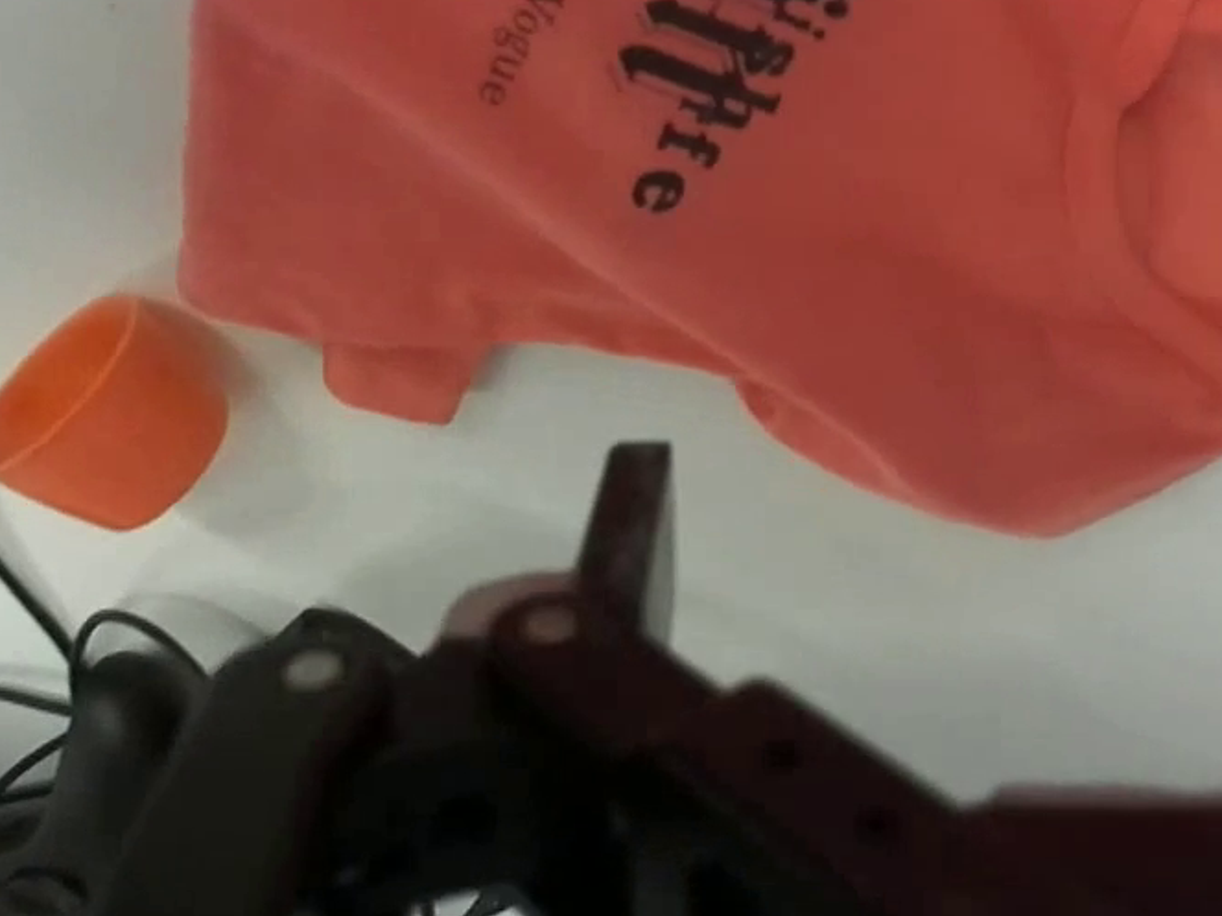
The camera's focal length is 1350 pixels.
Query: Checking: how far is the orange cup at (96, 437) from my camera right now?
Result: around 0.336 metres
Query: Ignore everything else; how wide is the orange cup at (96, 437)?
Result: around 0.060 metres
